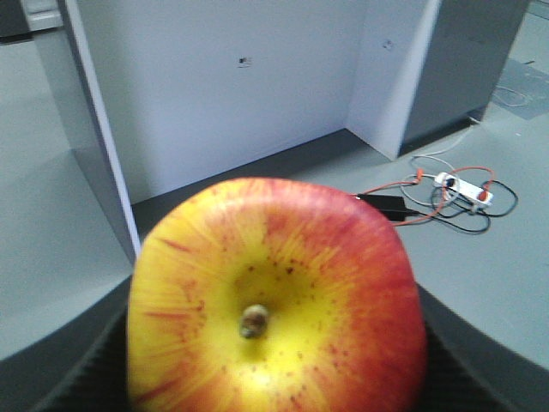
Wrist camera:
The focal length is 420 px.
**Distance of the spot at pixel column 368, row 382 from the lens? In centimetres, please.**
8.1 centimetres

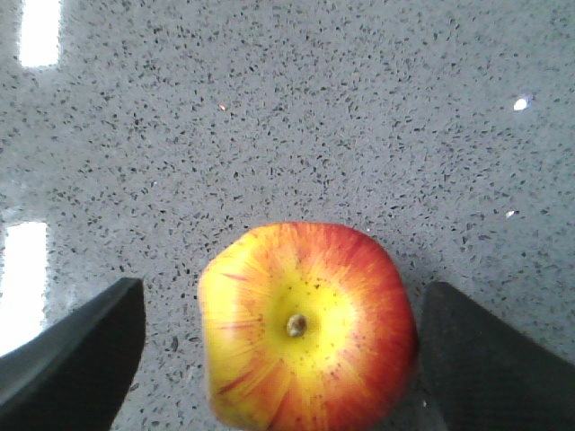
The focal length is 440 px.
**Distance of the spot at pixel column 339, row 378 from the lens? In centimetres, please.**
11.7 centimetres

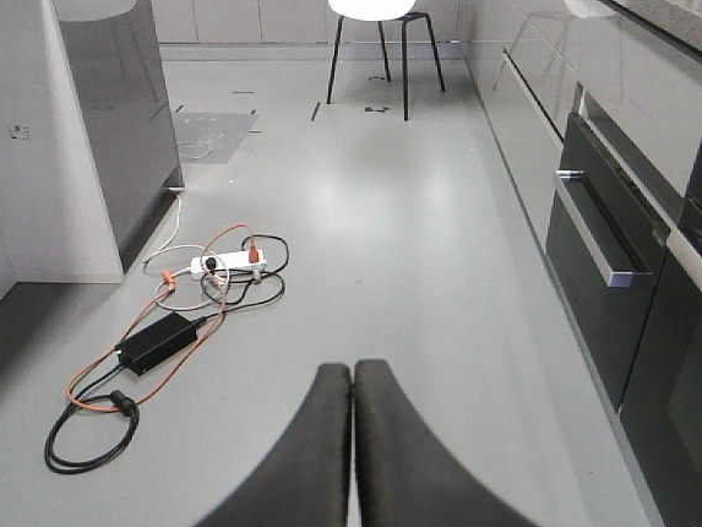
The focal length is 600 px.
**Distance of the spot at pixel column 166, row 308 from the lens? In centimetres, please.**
167.0 centimetres

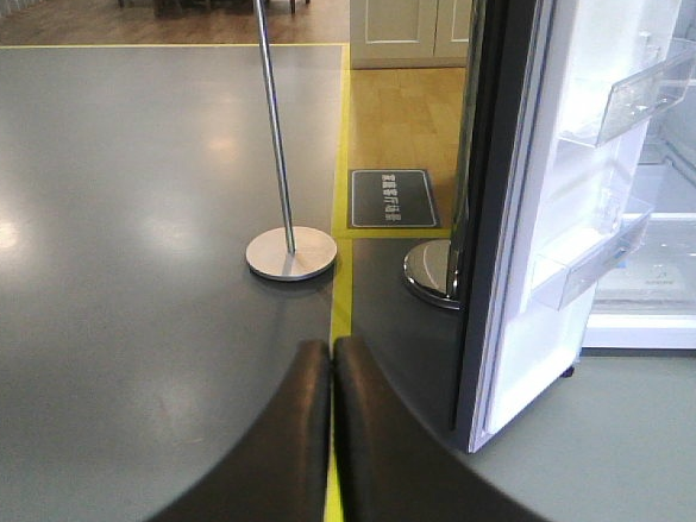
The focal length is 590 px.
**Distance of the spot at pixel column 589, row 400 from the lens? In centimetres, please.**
130.1 centimetres

